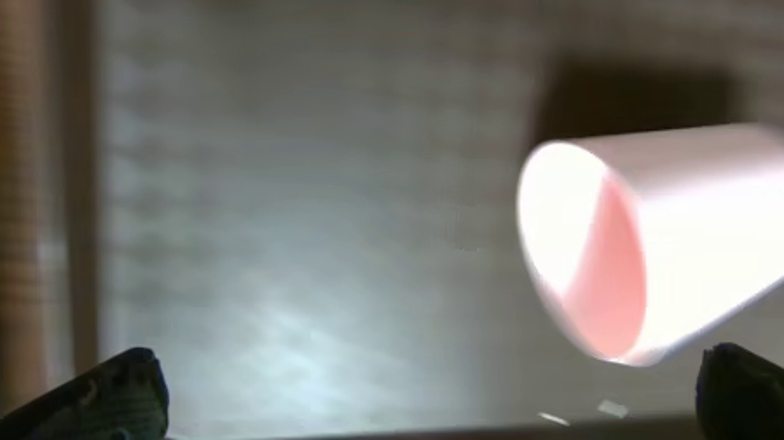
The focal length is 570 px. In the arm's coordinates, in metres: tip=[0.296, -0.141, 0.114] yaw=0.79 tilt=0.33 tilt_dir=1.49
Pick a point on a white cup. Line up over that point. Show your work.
White cup: pixel (676, 217)
Going straight down, the gripper lands at: (341, 189)
Gap right in the picture ≈ 0.094 m
Gap up in the picture ≈ 0.003 m
Picture right, in the arm's axes = (cos(yaw), sin(yaw)) = (cos(0.79), sin(0.79)) = (0.704, 0.710)
Picture up, in the arm's axes = (-sin(yaw), cos(yaw)) = (-0.710, 0.704)
Move = gap right · picture right + gap up · picture up = 0.094 · (0.704, 0.710) + 0.003 · (-0.710, 0.704) = (0.064, 0.069) m
Goal = tip + move = (0.296, -0.141) + (0.064, 0.069) = (0.360, -0.072) m
Distance to move = √(0.064² + 0.069²) = 0.094 m
Lined up before moving (within 0.02 m)? 0.094 ≥ 0.02, so no
